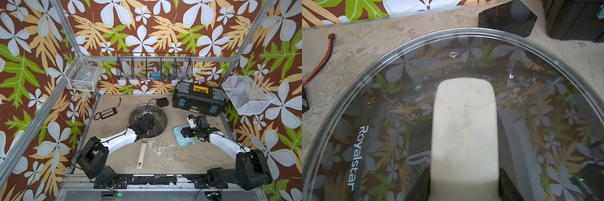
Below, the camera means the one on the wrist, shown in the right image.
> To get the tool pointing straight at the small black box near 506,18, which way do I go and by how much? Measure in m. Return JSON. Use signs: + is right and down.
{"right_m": 0.083, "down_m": -0.085}
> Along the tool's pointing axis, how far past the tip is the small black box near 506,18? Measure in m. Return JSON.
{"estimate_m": 0.267}
